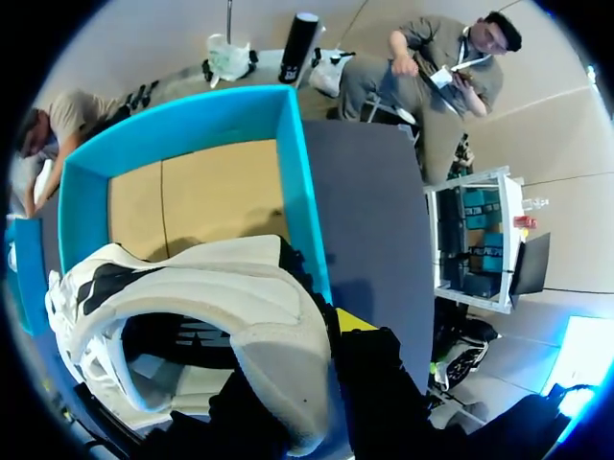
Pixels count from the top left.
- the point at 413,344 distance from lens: 408 millimeters
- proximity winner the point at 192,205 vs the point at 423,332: The point at 192,205
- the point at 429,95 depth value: 705 millimeters
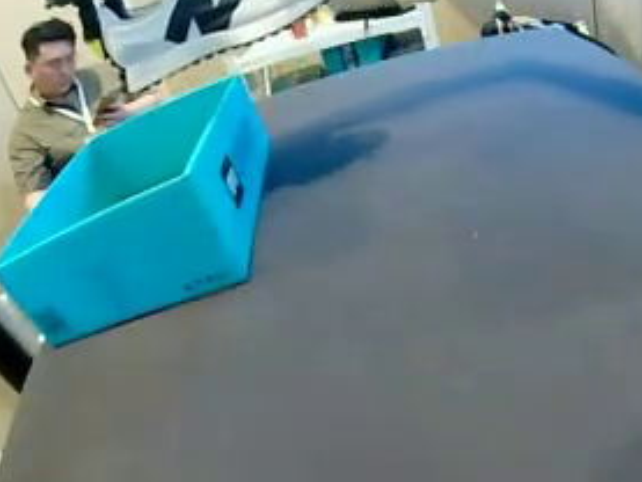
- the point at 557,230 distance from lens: 429 millimeters
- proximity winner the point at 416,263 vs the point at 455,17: The point at 416,263
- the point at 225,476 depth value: 340 millimeters
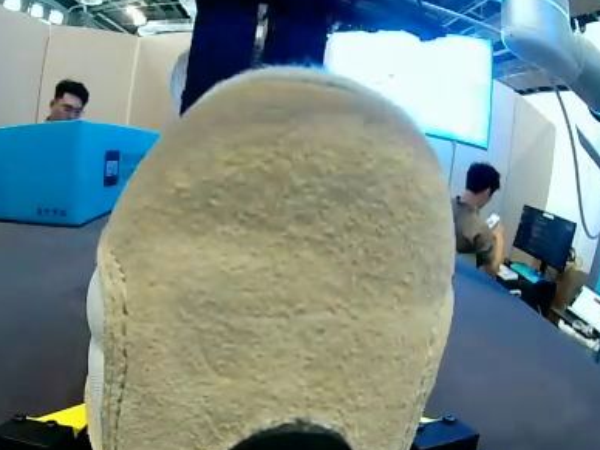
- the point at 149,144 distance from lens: 602 millimeters
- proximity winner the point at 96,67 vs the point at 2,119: The point at 2,119
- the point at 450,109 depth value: 1639 millimeters
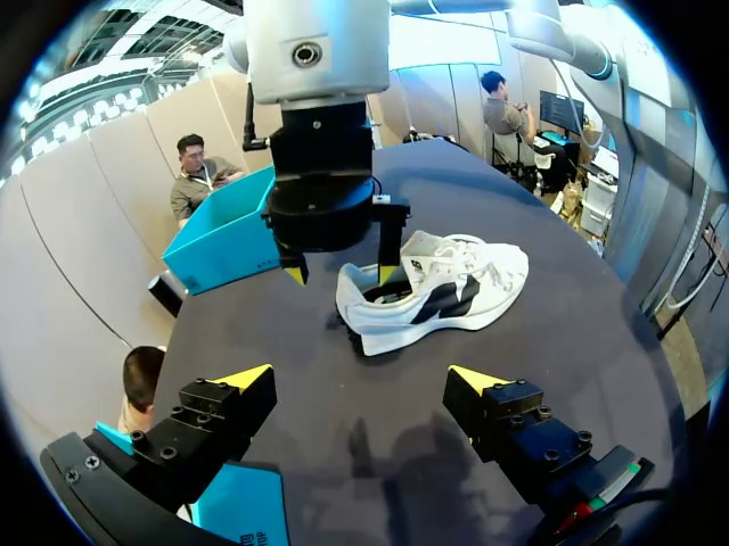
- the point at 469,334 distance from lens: 300 millimeters
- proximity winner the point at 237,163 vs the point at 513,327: The point at 513,327
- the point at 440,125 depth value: 1832 millimeters
